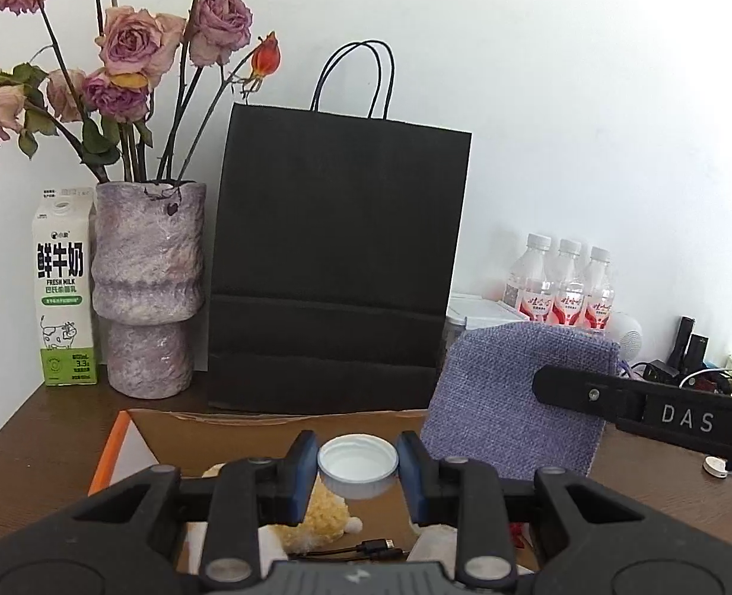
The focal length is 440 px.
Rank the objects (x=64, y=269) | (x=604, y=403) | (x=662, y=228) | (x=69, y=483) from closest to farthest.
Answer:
(x=604, y=403), (x=69, y=483), (x=64, y=269), (x=662, y=228)

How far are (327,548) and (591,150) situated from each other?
2.046 feet

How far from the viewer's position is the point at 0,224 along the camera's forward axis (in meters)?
0.454

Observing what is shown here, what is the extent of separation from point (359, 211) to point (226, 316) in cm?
17.3

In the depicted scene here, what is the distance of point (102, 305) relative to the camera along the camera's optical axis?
0.407 m

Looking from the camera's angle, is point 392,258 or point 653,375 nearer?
point 392,258

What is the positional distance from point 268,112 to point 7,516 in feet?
1.439

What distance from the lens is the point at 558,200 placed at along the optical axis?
1.944 feet

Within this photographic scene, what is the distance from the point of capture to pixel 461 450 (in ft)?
0.725

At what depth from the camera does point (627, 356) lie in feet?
1.991

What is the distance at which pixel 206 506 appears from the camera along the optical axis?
8.6 cm

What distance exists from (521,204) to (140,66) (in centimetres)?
49.7

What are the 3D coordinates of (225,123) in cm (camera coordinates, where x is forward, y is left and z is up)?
(48.2, 16.6, 21.0)

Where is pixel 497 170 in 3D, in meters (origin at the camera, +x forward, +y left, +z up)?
(0.567, -0.177, 0.174)

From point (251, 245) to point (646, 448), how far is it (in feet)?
1.753

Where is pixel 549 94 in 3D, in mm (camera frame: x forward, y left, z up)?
(550, -262, 295)

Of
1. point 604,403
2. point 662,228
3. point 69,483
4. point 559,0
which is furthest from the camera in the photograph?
point 662,228

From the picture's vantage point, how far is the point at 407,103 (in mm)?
524

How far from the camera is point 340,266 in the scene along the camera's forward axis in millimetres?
453

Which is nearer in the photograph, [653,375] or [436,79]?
[436,79]

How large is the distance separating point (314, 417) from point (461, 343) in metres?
0.152

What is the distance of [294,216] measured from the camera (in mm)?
436

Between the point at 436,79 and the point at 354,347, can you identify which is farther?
the point at 436,79
